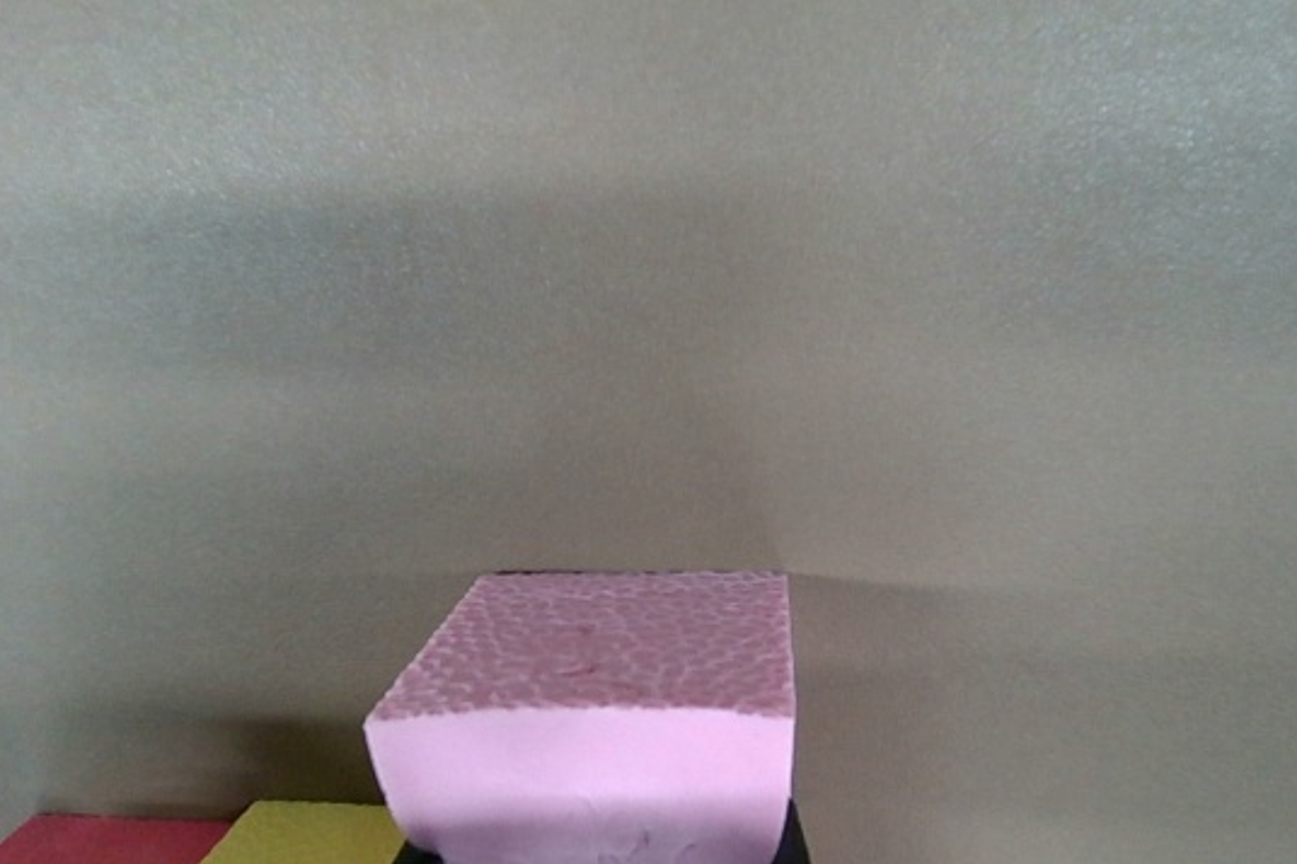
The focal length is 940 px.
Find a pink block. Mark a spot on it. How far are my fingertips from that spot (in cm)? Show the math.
Where the fingertips would meet: pixel (609, 843), depth ≈ 16.4 cm
Pink block: pixel (581, 741), depth ≈ 12.4 cm
Forward = object depth - fingertip depth = 12.4 - 16.4 = -4.0 cm
Right of the fingertips ≈ -0.1 cm
Down from the fingertips ≈ -2.8 cm
Total distance = √(forward² + right² + down²) = √((-4.0)² + (-0.1)² + (-2.8)²) = 4.9 cm
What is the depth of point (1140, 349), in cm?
15.7
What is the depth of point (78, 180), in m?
0.17
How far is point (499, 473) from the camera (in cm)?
18.0
